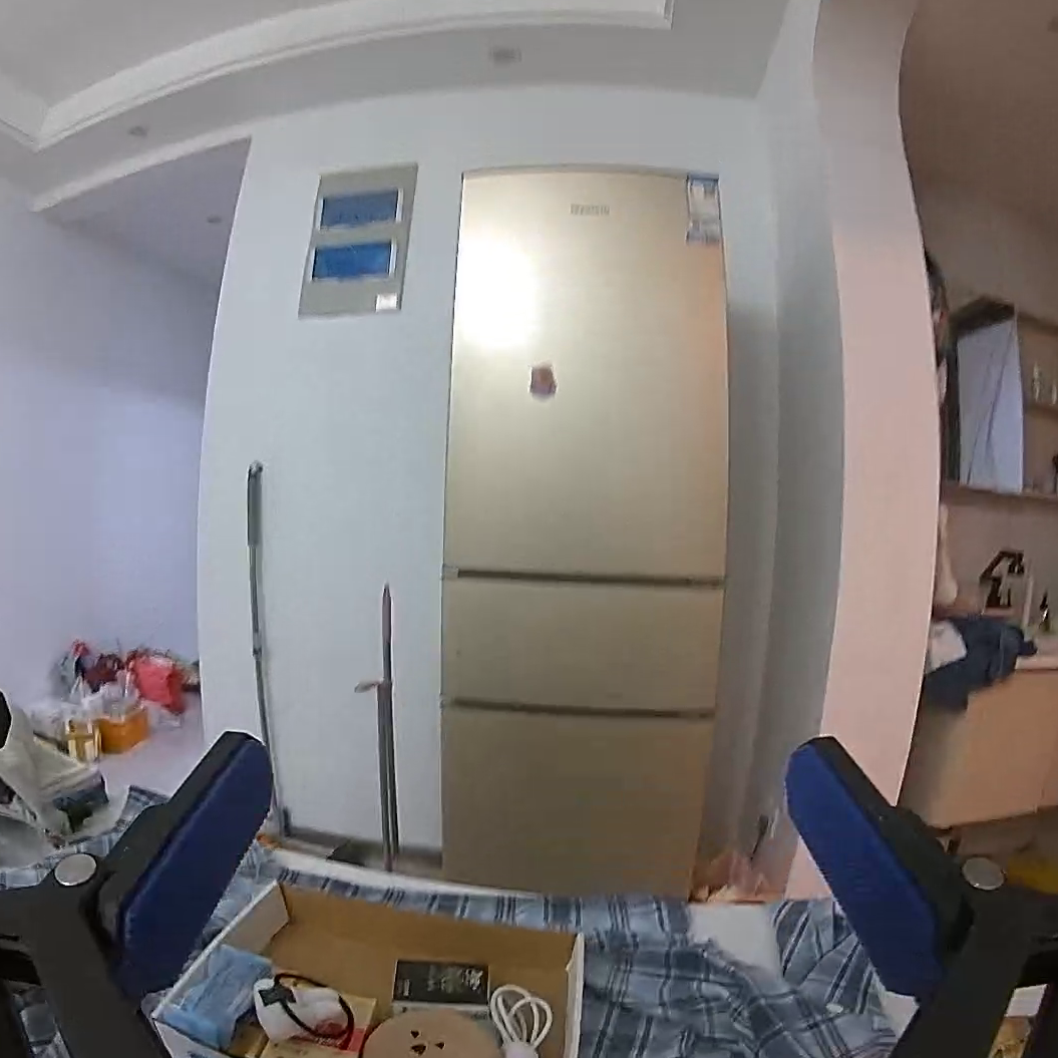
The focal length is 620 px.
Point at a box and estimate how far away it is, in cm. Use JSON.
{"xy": [345, 943], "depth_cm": 39.5}
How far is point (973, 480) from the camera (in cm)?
148.9
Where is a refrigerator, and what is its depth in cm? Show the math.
Location: (585, 508)
Opposite edges: (444, 526), (725, 536)
Size in pixels = sqrt((725 - 444)^2 + (536 - 526)^2) = 281 px
True size: about 51.3 cm
Distance = focal length * true size / size in pixels = 620 * 51.3 / 281 = 113.2 cm
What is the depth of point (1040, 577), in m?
1.421
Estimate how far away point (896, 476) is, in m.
1.097
